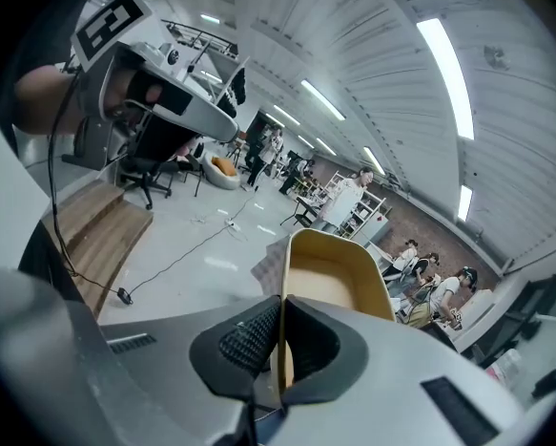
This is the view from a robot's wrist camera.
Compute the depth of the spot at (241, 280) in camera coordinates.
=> I'd say 1.44 metres.
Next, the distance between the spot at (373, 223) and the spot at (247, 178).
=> Straight line: 4.72 metres.
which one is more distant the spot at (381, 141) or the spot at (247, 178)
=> The spot at (247, 178) is more distant.
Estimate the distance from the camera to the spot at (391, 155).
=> I'd say 3.42 metres.
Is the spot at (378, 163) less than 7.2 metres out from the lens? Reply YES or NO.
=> YES
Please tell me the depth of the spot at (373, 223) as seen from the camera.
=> It's about 4.69 metres away.
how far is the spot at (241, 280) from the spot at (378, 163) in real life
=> I'd say 4.88 metres.
